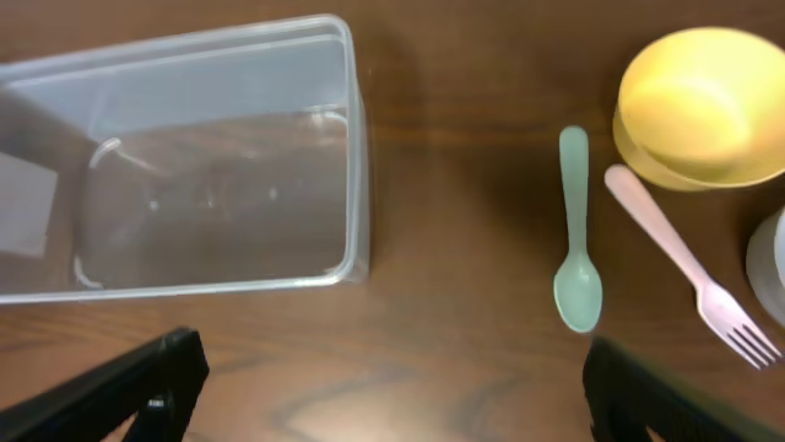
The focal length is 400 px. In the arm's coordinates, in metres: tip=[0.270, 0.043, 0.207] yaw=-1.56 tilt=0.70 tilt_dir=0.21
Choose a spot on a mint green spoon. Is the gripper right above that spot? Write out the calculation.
Mint green spoon: pixel (577, 281)
Spot straight below the gripper: (438, 336)
Offset right in the image ≈ 0.101 m
Offset up in the image ≈ 0.039 m
Image right, in the arm's axes = (cos(yaw), sin(yaw)) = (cos(-1.56), sin(-1.56)) = (0.011, -1.000)
Image up, in the arm's axes = (-sin(yaw), cos(yaw)) = (1.000, 0.011)
Move = offset right × image right + offset up × image up = 0.101 × (0.011, -1.000) + 0.039 × (1.000, 0.011) = (0.040, -0.101) m
Target = tip + move = (0.270, 0.043) + (0.040, -0.101) = (0.310, -0.058) m
Length of the move = √(0.040² + (-0.101)²) = 0.109 m
Lined up (within 0.02 m)? 0.109 ≥ 0.02, so no
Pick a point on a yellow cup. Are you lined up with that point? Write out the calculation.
Yellow cup: pixel (699, 118)
Spot straight below the gripper: (438, 336)
Offset right in the image ≈ 0.207 m
Offset up in the image ≈ 0.164 m
Image right, in the arm's axes = (cos(yaw), sin(yaw)) = (cos(-1.56), sin(-1.56)) = (0.011, -1.000)
Image up, in the arm's axes = (-sin(yaw), cos(yaw)) = (1.000, 0.011)
Move = offset right × image right + offset up × image up = 0.207 × (0.011, -1.000) + 0.164 × (1.000, 0.011) = (0.166, -0.205) m
Target = tip + move = (0.270, 0.043) + (0.166, -0.205) = (0.436, -0.162) m
Length of the move = √(0.166² + (-0.205)²) = 0.264 m
Lined up (within 0.02 m)? 0.264 ≥ 0.02, so no
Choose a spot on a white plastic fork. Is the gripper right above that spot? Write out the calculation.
White plastic fork: pixel (724, 314)
Spot straight below the gripper: (438, 336)
Offset right in the image ≈ 0.196 m
Offset up in the image ≈ 0.015 m
Image right, in the arm's axes = (cos(yaw), sin(yaw)) = (cos(-1.56), sin(-1.56)) = (0.011, -1.000)
Image up, in the arm's axes = (-sin(yaw), cos(yaw)) = (1.000, 0.011)
Move = offset right × image right + offset up × image up = 0.196 × (0.011, -1.000) + 0.015 × (1.000, 0.011) = (0.017, -0.196) m
Target = tip + move = (0.270, 0.043) + (0.017, -0.196) = (0.287, -0.153) m
Length of the move = √(0.017² + (-0.196)²) = 0.197 m
Lined up (within 0.02 m)? 0.197 ≥ 0.02, so no
